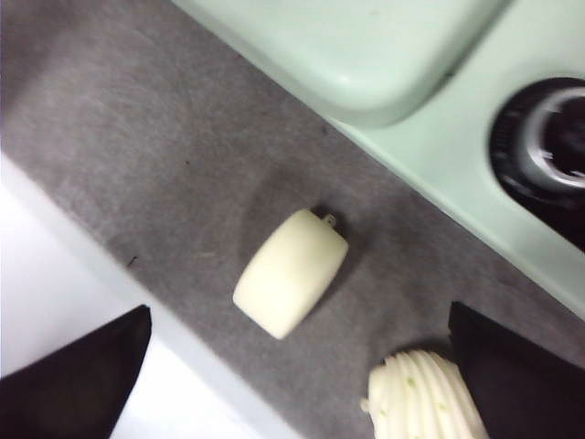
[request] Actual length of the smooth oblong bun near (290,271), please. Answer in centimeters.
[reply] Somewhere around 7.1 cm.
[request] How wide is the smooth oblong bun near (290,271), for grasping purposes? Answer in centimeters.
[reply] I'd say 3.7 cm.
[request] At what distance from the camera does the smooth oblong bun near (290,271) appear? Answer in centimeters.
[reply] Depth: 19.2 cm.
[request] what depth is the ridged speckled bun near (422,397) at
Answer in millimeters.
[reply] 189 mm or so.
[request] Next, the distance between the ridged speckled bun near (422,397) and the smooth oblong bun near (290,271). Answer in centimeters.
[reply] 8.3 cm
